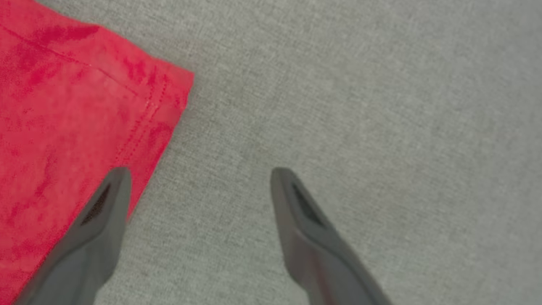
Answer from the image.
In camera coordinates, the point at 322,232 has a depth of 3.3 inches.
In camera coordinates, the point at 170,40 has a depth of 6.3 inches.
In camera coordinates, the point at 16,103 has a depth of 5.3 inches.
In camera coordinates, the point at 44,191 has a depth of 5.6 inches.
